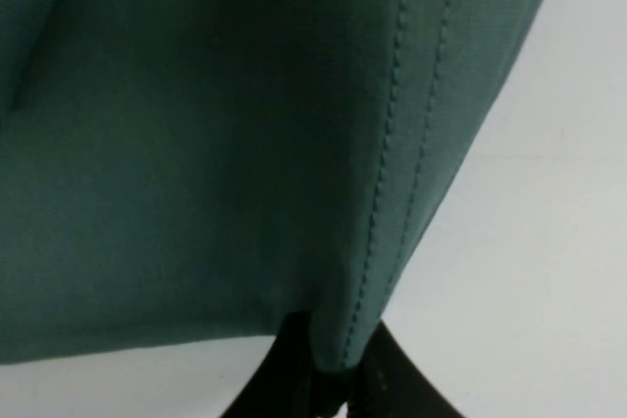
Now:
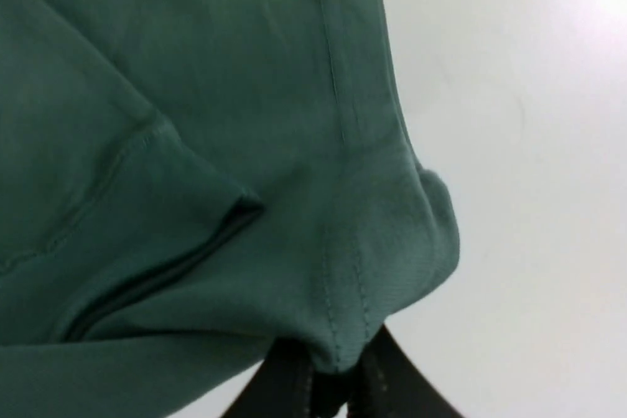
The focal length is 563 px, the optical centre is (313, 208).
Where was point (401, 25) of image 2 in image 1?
out of view
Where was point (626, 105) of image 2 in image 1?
out of view
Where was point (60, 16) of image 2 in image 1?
out of view
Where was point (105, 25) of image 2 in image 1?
out of view
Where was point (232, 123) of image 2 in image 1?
out of view
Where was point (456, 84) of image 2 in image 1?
out of view
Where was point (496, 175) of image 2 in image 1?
out of view
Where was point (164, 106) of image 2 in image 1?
out of view
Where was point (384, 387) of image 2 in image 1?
on the gripper
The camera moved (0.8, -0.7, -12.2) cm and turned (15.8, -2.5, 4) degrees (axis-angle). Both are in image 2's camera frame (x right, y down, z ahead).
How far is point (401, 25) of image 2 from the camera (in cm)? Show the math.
In image 1: out of view, so can't triangulate
Depth ≈ 22.4 cm
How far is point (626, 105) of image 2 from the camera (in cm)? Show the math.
In image 1: out of view, so can't triangulate
Depth ≈ 23.9 cm
